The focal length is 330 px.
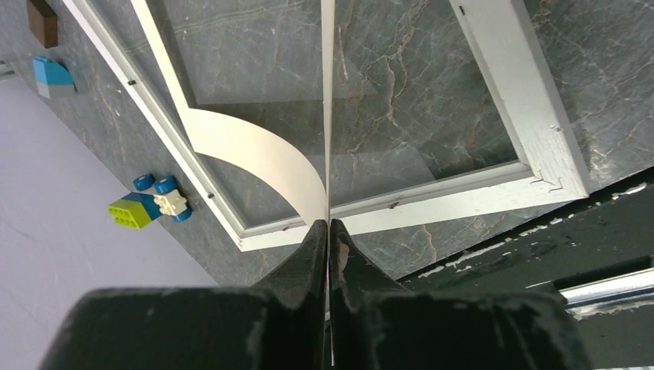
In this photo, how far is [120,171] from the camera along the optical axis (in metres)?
0.555

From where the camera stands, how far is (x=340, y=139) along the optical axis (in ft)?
0.844

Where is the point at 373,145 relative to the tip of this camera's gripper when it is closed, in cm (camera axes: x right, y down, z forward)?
(3.2, -4.8, 9.3)

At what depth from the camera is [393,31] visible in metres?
0.192

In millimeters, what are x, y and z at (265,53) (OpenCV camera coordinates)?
(-51, -101, 253)

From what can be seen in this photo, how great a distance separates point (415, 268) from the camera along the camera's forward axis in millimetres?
286

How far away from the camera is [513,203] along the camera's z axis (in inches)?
7.10

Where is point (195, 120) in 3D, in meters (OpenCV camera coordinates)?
(-0.138, -0.066, 0.336)

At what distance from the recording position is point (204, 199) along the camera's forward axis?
377mm

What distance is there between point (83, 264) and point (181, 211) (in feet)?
0.883

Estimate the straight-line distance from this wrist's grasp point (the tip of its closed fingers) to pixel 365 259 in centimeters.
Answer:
5.3

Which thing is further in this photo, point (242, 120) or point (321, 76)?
point (242, 120)

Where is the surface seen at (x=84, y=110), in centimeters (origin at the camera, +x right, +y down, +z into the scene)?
(-38.1, -11.6, 50.7)

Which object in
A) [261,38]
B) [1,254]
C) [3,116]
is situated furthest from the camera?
[3,116]

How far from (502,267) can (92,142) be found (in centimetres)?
62.9

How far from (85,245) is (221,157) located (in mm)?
423

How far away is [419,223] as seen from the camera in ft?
0.732

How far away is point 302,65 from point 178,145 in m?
0.190

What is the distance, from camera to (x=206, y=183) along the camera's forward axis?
14.54 inches

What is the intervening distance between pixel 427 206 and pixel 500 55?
0.318ft

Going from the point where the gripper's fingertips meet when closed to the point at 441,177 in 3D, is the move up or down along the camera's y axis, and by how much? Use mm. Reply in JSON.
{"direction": "up", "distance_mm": 24}

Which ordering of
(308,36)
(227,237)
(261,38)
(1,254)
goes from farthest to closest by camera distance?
1. (1,254)
2. (227,237)
3. (261,38)
4. (308,36)

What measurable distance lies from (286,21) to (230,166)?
180mm

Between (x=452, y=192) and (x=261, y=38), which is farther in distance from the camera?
(x=261, y=38)

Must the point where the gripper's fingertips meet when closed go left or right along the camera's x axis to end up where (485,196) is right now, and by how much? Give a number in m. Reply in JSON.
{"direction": "right", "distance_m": 0.088}

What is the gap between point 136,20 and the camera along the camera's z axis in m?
0.319

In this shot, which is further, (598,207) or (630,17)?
(598,207)
